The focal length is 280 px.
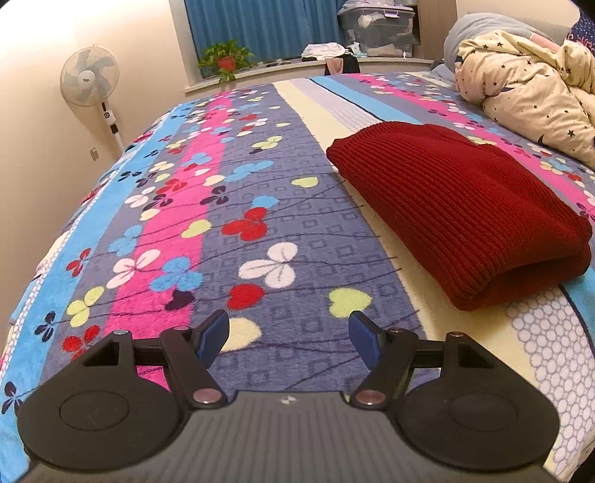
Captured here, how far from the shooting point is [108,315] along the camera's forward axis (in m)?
0.270

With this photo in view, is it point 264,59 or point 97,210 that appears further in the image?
point 264,59

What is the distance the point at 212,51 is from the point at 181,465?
2337 millimetres

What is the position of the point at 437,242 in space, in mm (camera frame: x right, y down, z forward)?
(120, -6, 205)

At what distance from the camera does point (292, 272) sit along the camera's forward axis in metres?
0.288

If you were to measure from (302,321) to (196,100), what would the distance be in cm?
145.8

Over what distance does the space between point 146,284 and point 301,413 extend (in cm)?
30.5

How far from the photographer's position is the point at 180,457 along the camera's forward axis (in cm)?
3.9

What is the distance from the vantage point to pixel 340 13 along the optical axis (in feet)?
5.858

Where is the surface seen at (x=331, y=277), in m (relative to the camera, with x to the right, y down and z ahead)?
(0.040, 0.029, 0.275)

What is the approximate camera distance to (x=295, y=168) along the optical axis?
0.468m

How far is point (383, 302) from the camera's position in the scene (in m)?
0.241

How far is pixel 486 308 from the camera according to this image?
0.212 meters

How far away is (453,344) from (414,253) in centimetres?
16.5

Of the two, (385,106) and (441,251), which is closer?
(441,251)

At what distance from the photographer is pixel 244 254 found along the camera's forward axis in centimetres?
31.8

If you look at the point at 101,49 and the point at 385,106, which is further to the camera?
the point at 101,49
